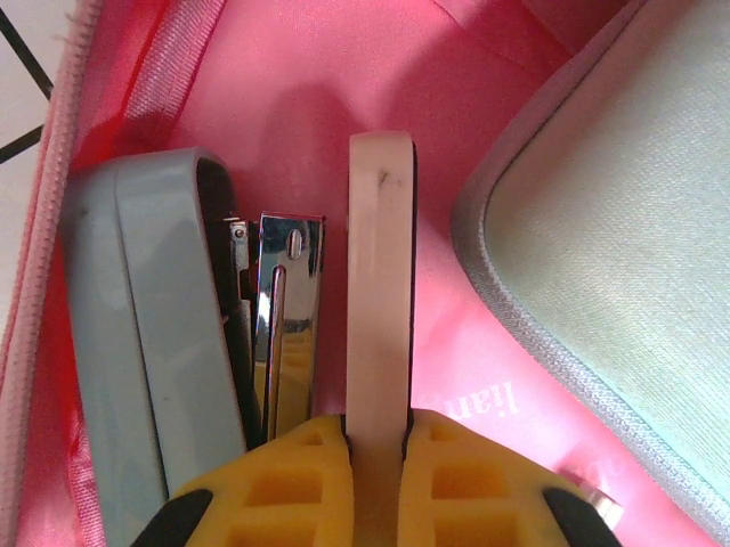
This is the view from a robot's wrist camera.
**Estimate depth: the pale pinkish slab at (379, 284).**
roughly 8.0 cm

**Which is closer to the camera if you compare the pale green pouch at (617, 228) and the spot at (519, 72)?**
the pale green pouch at (617, 228)

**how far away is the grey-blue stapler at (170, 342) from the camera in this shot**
roughly 8.9 cm

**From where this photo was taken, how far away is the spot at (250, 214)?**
roughly 12.6 cm

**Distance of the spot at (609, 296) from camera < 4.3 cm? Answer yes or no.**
no

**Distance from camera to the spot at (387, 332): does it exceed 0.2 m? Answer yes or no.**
no

